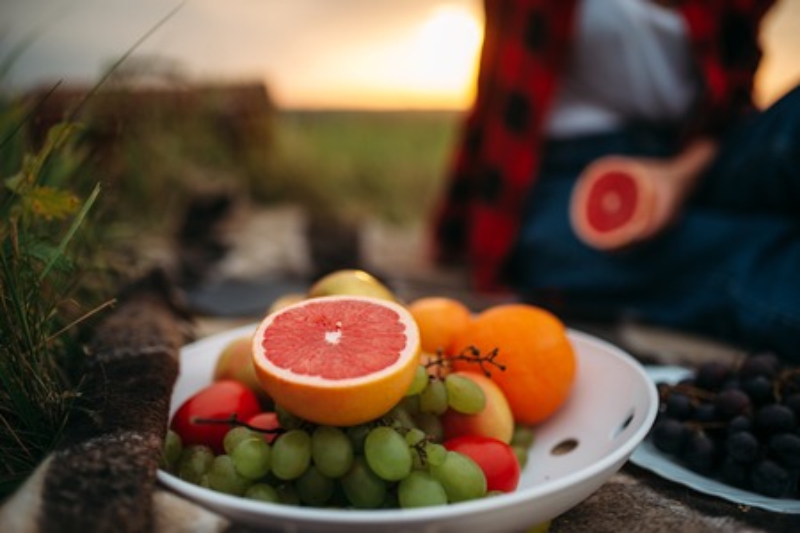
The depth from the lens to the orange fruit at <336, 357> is 547mm.
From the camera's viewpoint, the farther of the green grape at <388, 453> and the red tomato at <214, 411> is the red tomato.
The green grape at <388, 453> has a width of 23mm.
